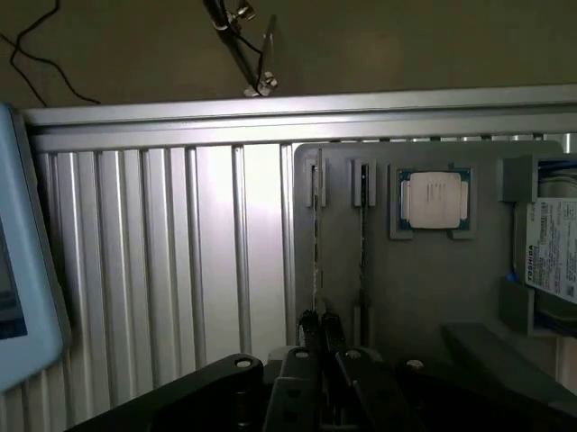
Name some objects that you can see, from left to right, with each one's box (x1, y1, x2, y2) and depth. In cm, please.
light blue device: [0, 104, 70, 392]; 26.5 cm
gray plastic tray: [294, 140, 562, 361]; 28.0 cm
hard drive: [513, 167, 577, 321]; 21.6 cm

